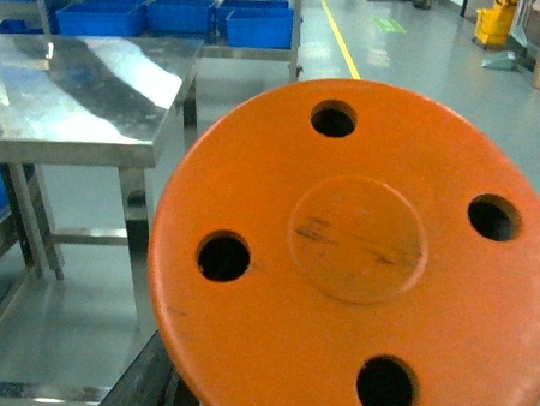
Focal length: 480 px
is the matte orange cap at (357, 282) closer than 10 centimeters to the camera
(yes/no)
yes
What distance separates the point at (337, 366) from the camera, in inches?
2.8 inches
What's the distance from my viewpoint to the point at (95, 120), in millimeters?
731 millimeters
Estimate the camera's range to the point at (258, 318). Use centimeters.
7.3 centimeters
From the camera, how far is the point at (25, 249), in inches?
57.6 inches
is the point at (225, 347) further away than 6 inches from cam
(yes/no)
no
